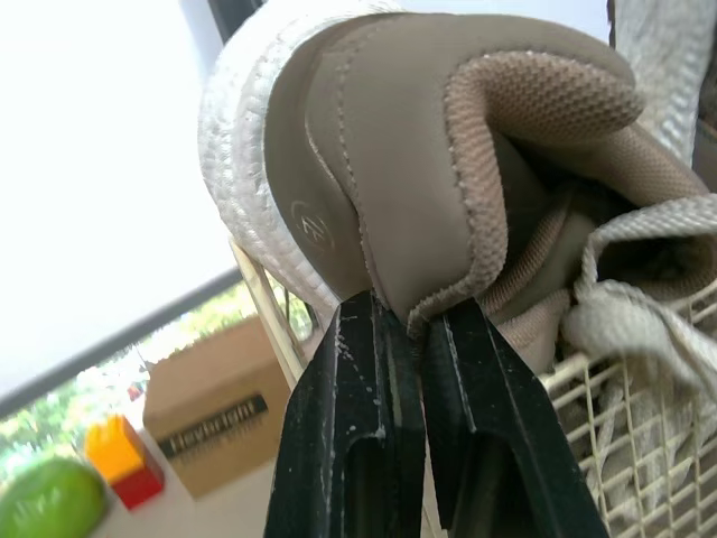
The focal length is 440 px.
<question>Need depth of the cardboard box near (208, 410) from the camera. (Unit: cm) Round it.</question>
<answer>37cm</answer>
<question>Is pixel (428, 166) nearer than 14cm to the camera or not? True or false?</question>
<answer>true</answer>
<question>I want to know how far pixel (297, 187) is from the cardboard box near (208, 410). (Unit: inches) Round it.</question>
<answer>13in</answer>
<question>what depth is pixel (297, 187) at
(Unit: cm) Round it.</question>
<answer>10cm</answer>
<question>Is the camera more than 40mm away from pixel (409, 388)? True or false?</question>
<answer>true</answer>
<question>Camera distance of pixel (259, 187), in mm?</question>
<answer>114mm</answer>
